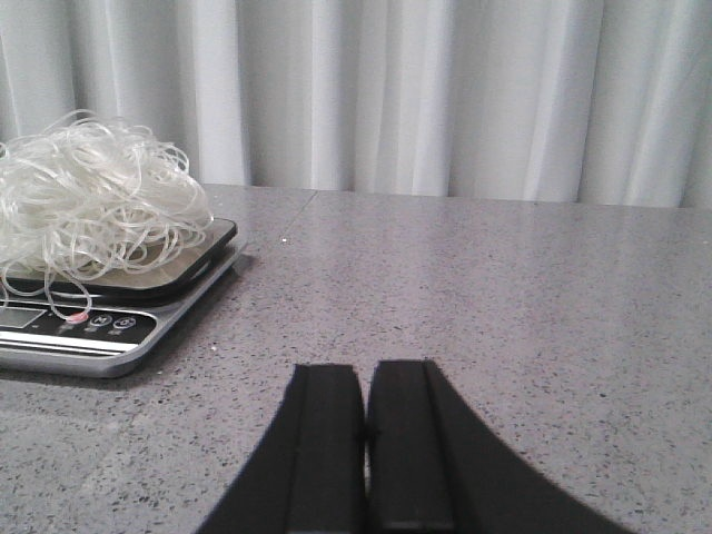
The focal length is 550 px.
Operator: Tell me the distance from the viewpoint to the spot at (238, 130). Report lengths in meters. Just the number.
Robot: 0.719
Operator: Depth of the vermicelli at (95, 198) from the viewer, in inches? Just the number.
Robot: 13.9
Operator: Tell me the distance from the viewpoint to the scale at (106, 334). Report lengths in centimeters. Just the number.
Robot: 31.4
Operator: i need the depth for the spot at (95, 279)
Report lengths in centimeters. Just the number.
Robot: 35.4
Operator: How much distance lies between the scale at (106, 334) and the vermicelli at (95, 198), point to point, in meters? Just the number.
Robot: 0.093
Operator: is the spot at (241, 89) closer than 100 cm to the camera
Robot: yes
